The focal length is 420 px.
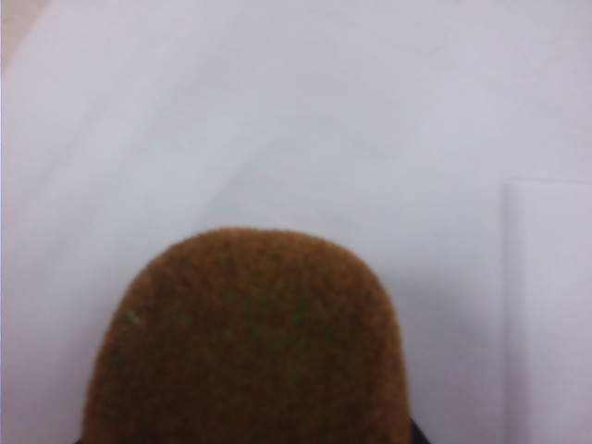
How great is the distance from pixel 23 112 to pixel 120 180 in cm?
4.7

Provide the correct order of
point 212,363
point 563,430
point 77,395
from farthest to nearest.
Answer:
point 77,395 → point 563,430 → point 212,363

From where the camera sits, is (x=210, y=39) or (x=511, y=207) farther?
(x=210, y=39)

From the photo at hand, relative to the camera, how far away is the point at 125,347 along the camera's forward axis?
0.240 feet

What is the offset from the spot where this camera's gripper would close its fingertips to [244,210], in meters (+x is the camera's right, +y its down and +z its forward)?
(-0.008, -0.040, 0.032)

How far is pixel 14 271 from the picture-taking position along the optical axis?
139 mm

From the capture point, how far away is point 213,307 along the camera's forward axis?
71 millimetres

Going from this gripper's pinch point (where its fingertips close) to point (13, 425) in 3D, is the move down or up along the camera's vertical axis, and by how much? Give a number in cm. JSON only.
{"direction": "down", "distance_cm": 2.7}

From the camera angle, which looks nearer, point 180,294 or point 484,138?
point 180,294

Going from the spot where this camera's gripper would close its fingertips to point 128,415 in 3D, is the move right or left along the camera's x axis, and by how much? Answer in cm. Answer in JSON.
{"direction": "left", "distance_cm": 1.9}

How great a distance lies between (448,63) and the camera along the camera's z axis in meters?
0.123

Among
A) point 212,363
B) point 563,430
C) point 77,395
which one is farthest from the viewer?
point 77,395

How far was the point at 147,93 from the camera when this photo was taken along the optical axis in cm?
14.0

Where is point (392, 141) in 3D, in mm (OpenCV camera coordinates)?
(27, -23, 123)

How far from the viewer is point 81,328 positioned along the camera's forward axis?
0.432 ft

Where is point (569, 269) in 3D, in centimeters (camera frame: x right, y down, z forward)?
(6.9, 1.3, 10.9)

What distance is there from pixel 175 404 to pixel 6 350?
0.103m

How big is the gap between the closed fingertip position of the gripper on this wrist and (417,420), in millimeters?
45

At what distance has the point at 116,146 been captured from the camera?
0.139 meters

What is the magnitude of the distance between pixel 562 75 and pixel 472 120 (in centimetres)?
2.7

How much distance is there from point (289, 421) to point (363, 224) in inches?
2.60

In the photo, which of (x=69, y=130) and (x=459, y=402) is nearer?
(x=459, y=402)

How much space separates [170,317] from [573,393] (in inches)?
3.92

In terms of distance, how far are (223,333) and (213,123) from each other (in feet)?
0.272

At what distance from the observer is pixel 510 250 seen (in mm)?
112

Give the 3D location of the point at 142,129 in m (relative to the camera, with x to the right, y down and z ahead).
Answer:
(-0.052, -0.030, 0.138)

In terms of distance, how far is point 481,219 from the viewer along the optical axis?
0.115 meters
